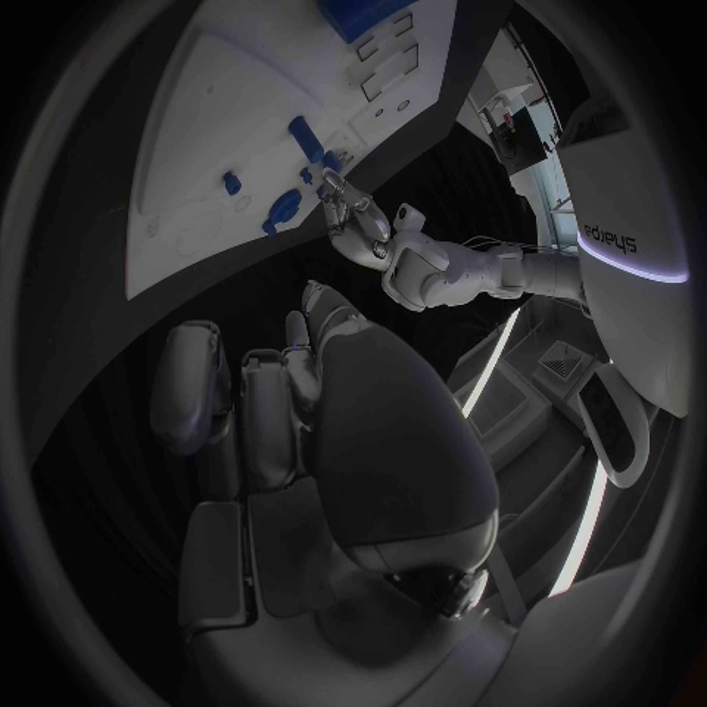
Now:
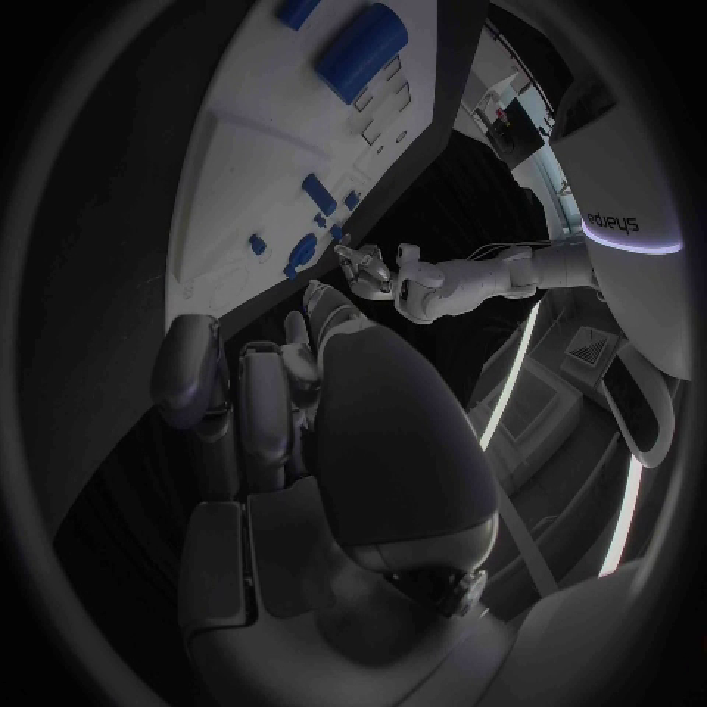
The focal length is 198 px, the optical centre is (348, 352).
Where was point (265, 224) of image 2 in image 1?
[244, 163]
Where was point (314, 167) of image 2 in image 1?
[304, 109]
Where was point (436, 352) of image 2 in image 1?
[413, 338]
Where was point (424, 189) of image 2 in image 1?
[420, 174]
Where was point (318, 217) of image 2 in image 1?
[305, 172]
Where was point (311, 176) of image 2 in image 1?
[300, 118]
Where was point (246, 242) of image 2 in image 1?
[220, 179]
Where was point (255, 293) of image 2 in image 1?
[229, 245]
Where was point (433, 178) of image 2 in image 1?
[430, 166]
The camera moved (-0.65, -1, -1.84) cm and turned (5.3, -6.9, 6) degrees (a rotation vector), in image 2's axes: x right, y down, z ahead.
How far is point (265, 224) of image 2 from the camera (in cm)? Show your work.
Match in image 1: (244, 163)
Lens distortion: too large to triangulate
Depth ≈ 17.5 cm
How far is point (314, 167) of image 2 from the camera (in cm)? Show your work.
Match in image 1: (304, 109)
Lens distortion: too large to triangulate
Depth ≈ 16.1 cm
